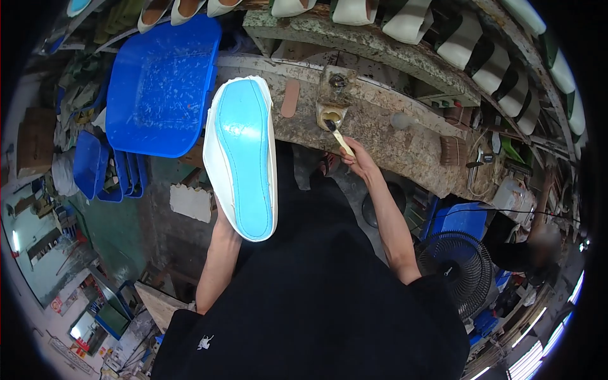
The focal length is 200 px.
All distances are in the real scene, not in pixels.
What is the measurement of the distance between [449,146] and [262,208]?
77.0cm

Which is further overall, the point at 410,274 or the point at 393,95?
the point at 393,95

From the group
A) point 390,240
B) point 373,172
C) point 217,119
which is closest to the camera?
point 217,119

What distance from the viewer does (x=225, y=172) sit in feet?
0.88

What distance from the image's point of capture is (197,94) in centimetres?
62.3

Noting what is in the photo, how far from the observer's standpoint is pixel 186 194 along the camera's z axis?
1.08 metres

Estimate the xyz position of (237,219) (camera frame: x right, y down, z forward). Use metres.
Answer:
(-0.086, 0.040, 0.273)

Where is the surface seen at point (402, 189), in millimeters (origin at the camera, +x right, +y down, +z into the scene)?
(861, -16, 1435)

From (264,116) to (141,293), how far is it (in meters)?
1.94

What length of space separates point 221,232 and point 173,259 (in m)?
1.93

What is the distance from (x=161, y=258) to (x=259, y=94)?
249.7 centimetres

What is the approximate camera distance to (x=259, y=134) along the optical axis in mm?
250

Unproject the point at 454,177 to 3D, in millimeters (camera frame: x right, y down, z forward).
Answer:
(723, -64, 675)

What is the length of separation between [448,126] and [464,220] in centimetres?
104.9

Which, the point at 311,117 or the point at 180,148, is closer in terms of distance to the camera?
the point at 180,148

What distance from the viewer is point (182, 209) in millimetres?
1103

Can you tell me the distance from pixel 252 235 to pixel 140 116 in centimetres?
88.6

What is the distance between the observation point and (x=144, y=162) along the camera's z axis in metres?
1.44

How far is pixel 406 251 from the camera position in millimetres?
393

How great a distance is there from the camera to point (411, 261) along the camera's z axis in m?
0.37

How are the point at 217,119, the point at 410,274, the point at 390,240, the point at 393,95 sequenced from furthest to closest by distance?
the point at 393,95
the point at 390,240
the point at 410,274
the point at 217,119

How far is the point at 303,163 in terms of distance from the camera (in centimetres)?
138.2
